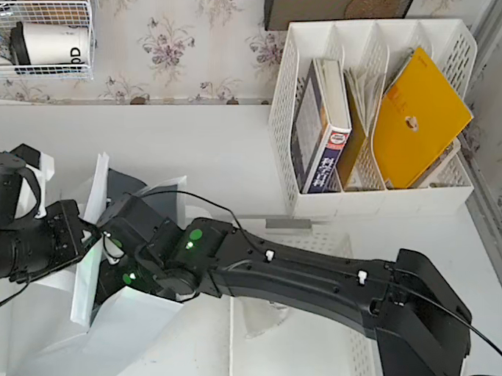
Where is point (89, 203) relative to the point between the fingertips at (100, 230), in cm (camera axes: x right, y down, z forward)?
-1.5, -3.3, 0.5
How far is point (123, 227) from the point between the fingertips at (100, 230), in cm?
4.8
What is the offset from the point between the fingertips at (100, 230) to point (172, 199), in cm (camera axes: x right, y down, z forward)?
8.8, -2.4, 17.2
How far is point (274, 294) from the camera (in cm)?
55.3
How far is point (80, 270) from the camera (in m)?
0.615
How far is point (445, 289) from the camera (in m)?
0.512
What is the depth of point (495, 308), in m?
0.932
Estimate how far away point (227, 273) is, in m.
0.568
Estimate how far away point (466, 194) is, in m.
0.989
